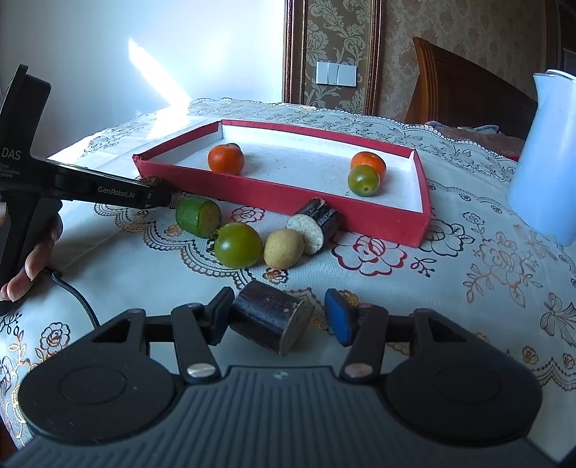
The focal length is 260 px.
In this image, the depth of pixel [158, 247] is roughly 21 centimeters.
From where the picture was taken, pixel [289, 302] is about 12 centimeters away.
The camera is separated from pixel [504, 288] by 17 centimeters.
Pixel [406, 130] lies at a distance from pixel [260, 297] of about 58 centimeters.
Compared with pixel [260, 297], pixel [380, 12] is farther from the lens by 66 centimeters.
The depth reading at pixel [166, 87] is 84 centimeters.
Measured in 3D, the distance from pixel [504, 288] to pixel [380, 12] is 114 centimeters.
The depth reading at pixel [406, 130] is 55 centimeters.
